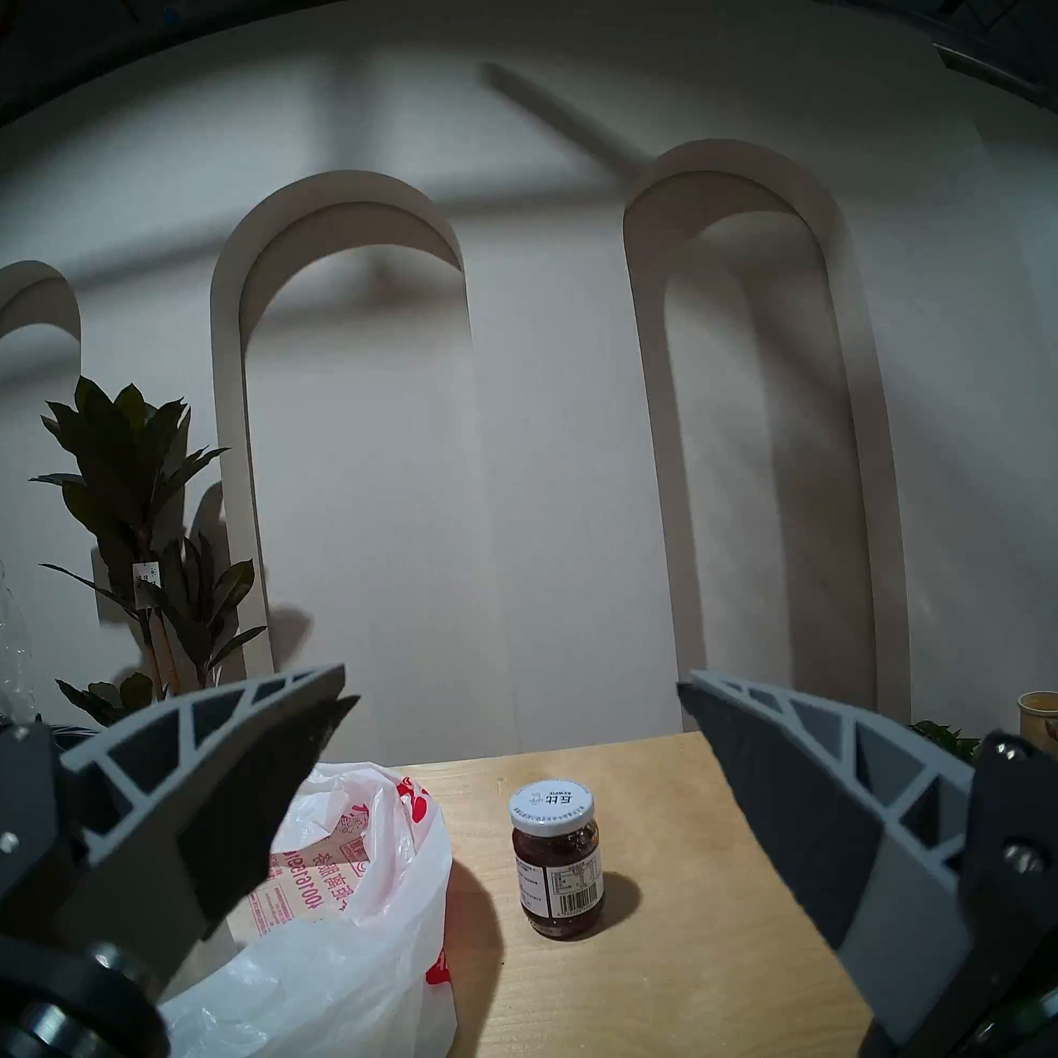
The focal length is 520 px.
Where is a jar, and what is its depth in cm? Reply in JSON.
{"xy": [554, 864], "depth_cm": 30.7}
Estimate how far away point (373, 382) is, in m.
1.703
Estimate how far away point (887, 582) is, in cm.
160.8
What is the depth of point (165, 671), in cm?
142.4
